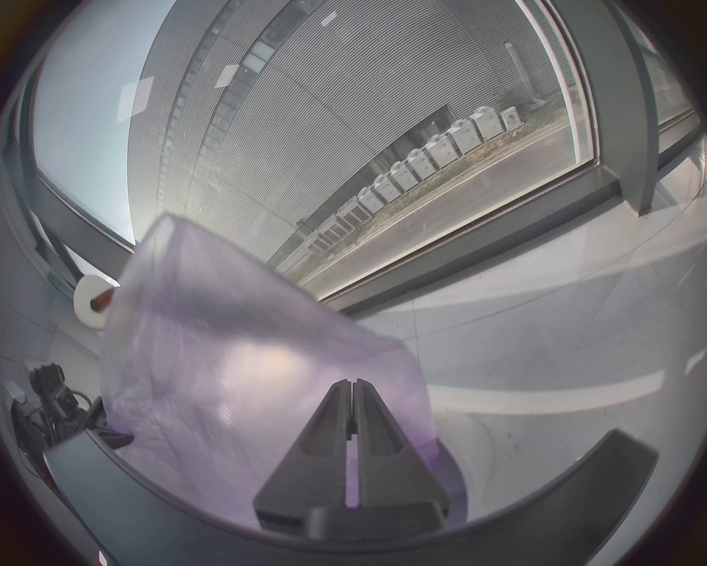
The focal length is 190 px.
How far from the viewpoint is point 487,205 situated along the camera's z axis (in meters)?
0.375

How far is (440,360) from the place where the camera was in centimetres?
39.8

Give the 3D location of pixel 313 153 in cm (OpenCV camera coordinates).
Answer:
(-7.5, -25.4, 32.5)

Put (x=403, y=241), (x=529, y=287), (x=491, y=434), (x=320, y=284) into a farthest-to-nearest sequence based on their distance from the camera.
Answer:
(x=320, y=284)
(x=403, y=241)
(x=529, y=287)
(x=491, y=434)

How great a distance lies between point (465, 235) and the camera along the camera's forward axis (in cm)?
42.8

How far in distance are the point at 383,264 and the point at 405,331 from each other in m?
0.209

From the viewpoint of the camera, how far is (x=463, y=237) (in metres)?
0.431

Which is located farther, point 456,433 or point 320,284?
point 320,284

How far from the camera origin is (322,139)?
0.303m

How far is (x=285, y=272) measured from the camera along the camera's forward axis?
0.647m

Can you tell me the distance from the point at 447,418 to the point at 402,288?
346 mm

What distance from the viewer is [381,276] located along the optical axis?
0.589 m

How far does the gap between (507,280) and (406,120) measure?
388 mm

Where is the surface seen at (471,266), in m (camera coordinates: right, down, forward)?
(0.300, -0.043, 0.433)

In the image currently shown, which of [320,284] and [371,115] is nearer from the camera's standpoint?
[371,115]

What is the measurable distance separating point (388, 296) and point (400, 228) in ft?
0.686

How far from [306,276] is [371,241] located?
0.274 m

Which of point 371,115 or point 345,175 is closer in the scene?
point 371,115

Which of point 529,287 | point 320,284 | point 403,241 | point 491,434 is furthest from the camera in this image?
point 320,284

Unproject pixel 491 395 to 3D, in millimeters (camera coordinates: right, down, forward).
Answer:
(267, 215, 284)

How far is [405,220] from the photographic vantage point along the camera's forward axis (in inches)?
17.37

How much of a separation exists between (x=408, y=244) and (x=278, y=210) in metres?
0.353

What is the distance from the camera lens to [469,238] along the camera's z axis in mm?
416
